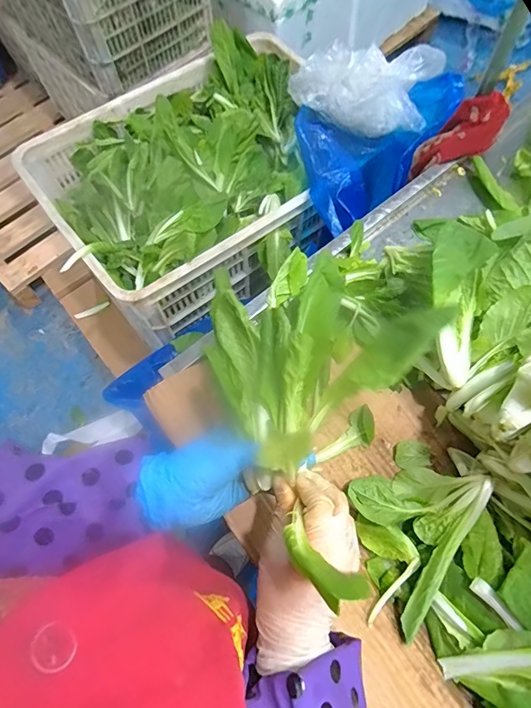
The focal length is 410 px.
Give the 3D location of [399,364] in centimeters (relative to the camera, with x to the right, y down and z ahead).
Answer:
(10.1, 0.9, 30.2)

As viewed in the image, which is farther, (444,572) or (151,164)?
(151,164)

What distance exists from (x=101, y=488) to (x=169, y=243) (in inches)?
19.47

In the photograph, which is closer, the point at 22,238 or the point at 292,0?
the point at 292,0

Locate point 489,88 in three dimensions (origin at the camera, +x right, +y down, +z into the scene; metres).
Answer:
(0.288, -0.340, 0.524)

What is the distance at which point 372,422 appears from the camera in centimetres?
45.5

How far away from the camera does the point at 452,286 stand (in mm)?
421

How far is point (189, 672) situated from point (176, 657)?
10 mm

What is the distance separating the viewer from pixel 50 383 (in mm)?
1297

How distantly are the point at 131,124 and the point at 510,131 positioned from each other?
680 millimetres

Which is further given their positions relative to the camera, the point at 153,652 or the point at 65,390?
the point at 65,390

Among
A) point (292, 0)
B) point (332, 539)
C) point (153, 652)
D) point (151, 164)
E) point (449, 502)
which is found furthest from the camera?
point (292, 0)

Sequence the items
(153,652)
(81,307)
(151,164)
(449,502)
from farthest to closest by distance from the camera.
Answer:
(81,307)
(151,164)
(449,502)
(153,652)

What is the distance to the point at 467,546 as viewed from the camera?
0.37 metres

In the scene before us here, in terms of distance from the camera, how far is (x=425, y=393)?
0.47m

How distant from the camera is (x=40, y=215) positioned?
1386mm

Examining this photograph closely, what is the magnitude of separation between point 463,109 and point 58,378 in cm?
125.4

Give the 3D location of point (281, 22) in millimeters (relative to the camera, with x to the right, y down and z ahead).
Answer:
(51, -993, 1257)

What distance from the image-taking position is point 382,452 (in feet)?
1.45

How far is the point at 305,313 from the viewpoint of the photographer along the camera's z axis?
0.36 meters

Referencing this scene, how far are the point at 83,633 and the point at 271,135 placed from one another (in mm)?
833

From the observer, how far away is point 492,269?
449mm

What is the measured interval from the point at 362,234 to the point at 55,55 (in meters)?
1.28
